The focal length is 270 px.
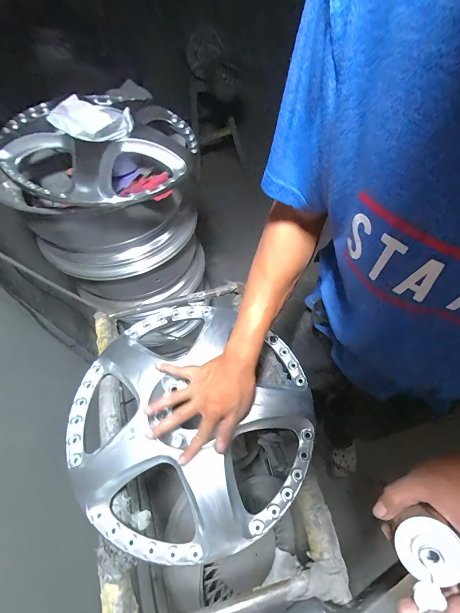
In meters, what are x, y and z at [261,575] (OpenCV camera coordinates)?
(0.088, 0.753, 0.690)

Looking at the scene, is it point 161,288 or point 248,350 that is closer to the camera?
point 248,350

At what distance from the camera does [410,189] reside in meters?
0.20

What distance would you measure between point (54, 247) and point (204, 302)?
1.403 ft

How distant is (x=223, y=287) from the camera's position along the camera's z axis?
2.145ft

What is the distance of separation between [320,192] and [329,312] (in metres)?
0.20

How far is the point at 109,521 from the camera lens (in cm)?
39.9

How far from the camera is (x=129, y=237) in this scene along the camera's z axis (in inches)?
28.85

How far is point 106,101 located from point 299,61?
2.241ft

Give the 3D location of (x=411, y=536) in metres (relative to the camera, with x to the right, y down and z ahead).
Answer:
(0.171, 0.217, 0.231)

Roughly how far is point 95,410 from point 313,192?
20.00 inches

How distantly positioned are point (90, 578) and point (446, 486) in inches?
31.42

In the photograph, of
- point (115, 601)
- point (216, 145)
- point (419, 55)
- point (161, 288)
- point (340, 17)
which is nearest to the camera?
point (419, 55)

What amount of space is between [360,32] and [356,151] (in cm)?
6.8

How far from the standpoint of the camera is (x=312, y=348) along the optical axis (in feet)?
1.94

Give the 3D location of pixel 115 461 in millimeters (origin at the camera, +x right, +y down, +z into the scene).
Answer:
(-177, 243, 408)

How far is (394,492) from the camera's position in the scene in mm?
264

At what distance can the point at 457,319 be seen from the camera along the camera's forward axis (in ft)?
0.79

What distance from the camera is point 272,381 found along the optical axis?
0.52 meters

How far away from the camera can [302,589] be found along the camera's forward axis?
356mm

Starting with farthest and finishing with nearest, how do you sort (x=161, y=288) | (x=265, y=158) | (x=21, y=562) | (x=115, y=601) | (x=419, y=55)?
(x=265, y=158), (x=161, y=288), (x=21, y=562), (x=115, y=601), (x=419, y=55)

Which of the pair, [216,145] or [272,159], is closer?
[272,159]

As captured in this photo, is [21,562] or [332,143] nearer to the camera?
[332,143]
